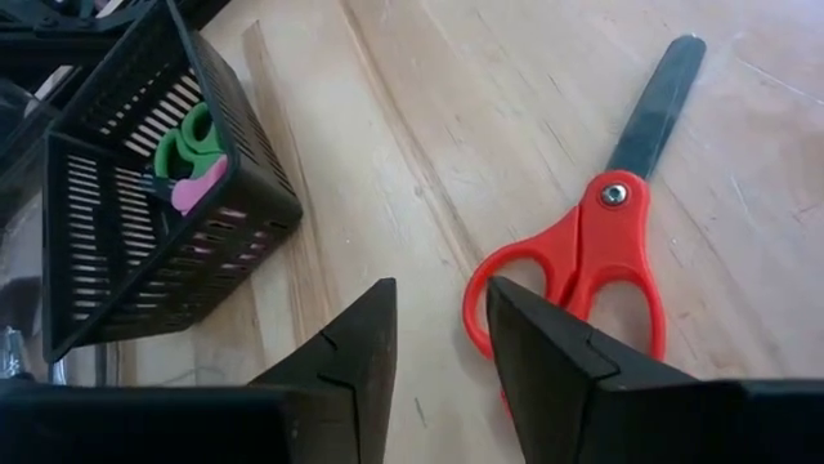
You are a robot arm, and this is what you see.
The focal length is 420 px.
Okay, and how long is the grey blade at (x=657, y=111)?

46 millimeters or so.

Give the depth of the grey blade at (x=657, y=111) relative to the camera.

Approximately 123 millimeters.

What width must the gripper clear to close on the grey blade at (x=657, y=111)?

Probably around 12 millimeters.

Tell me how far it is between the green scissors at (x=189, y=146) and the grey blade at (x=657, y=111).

That's roughly 219 millimeters.

